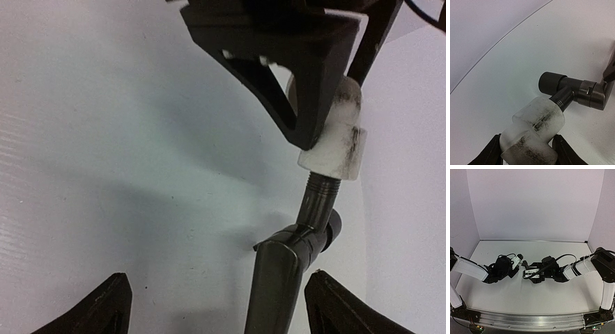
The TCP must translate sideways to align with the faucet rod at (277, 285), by 2.8 centimetres right.
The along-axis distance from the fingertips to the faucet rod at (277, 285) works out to 0.9 centimetres.
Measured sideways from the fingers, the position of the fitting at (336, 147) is 5.7 centimetres right.
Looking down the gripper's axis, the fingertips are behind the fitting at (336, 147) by 4.2 centimetres.
